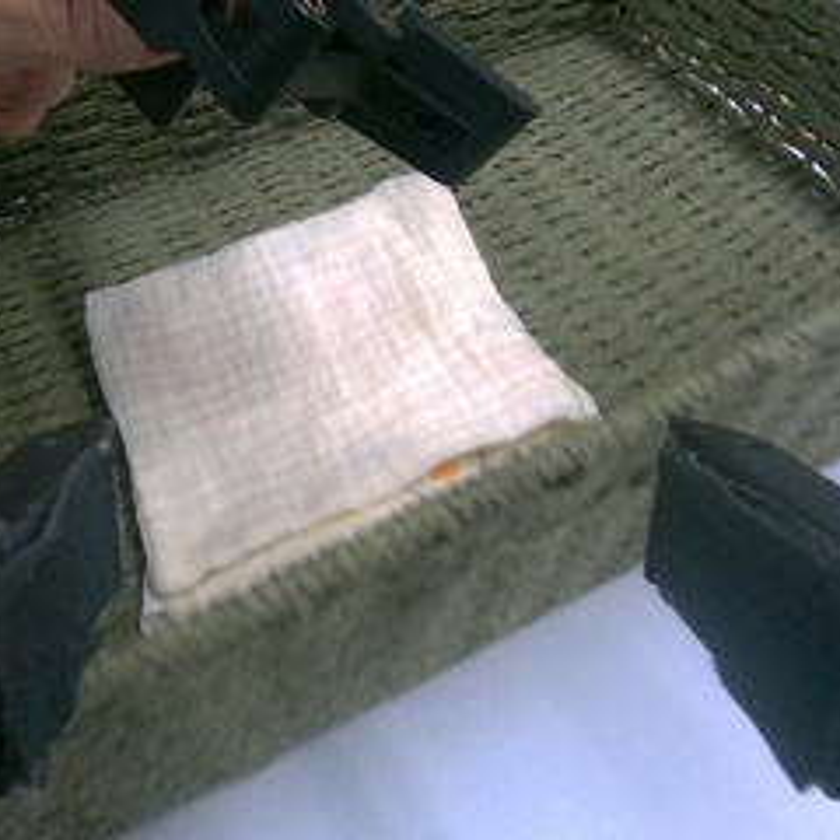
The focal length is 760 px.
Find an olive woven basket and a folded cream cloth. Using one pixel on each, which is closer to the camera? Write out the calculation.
Olive woven basket: pixel (701, 225), depth ≈ 31.3 cm
Folded cream cloth: pixel (323, 376), depth ≈ 26.1 cm
Compare the depths: 26.1 < 31.3
Closer to the camera: folded cream cloth
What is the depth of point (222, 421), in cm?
25.6
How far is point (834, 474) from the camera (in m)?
0.255
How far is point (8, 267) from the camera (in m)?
0.322
